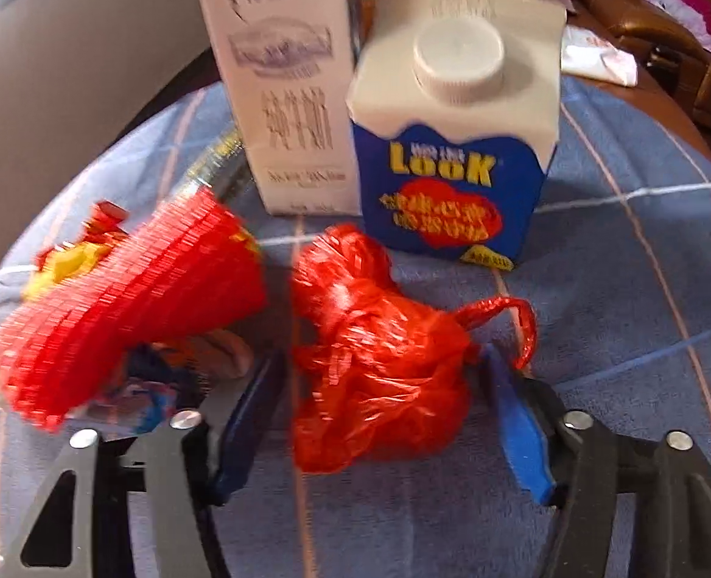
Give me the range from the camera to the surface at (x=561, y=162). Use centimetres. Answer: 18.7 centimetres
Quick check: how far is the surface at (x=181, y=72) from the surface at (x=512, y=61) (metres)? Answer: 1.936 metres
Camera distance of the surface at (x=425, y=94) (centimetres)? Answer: 10.7 centimetres
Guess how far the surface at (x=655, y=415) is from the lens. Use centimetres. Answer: 11.3 centimetres
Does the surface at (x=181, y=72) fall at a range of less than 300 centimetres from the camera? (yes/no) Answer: Yes
